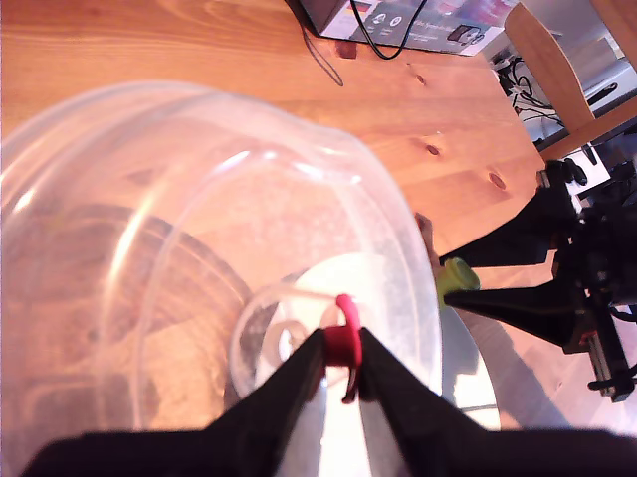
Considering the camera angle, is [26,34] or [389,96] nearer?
[26,34]

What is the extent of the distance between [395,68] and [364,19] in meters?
0.079

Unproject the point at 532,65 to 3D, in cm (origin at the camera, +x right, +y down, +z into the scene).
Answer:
(38.2, -34.4, 85.1)

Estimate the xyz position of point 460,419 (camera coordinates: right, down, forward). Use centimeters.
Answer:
(2.3, 3.1, 8.1)

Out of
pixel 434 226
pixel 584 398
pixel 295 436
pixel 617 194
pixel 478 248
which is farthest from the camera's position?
pixel 617 194

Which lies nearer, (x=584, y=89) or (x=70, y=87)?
(x=70, y=87)

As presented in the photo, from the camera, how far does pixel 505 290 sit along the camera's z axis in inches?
11.92

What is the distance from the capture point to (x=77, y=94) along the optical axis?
26.3 cm

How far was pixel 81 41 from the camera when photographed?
0.279m

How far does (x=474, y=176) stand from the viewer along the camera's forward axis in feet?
1.663

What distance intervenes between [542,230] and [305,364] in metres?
0.263

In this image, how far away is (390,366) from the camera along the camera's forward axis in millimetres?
105

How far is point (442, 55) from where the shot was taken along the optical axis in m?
0.580

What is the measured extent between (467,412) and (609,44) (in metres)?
1.794

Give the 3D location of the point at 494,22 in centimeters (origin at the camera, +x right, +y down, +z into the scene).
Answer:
(20.6, -28.2, 56.6)

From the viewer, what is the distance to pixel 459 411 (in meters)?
0.085

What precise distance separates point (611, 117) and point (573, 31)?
0.867 meters

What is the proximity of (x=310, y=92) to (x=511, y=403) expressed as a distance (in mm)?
318

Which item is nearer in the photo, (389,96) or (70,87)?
(70,87)

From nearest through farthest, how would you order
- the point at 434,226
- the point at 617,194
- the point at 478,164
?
the point at 434,226, the point at 478,164, the point at 617,194

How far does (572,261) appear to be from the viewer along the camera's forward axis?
0.293 metres

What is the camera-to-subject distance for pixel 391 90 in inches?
18.59

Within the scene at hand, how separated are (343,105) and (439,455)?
0.389m
